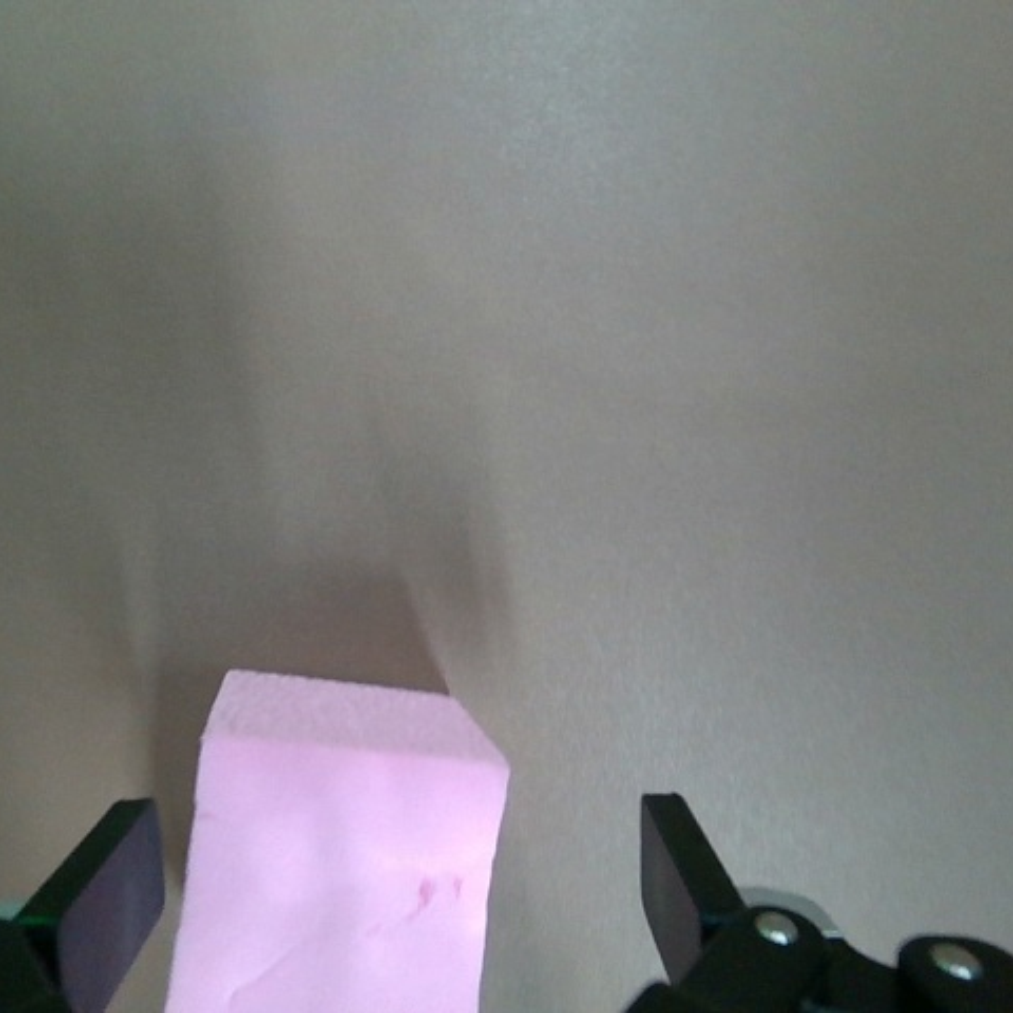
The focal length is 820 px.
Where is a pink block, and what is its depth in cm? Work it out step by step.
Pixel: (351, 800)
Edges: (191, 838), (488, 878)
Span in pixels = sqrt((488 - 191)^2 + (878 - 838)^2) = 300 px
Actual span ≈ 5.8 cm
Distance from the camera = focal length * actual span / span in pixels = 820 * 5.8 / 300 = 15.9 cm
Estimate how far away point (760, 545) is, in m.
0.23
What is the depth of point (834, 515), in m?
0.23
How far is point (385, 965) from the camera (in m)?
0.16
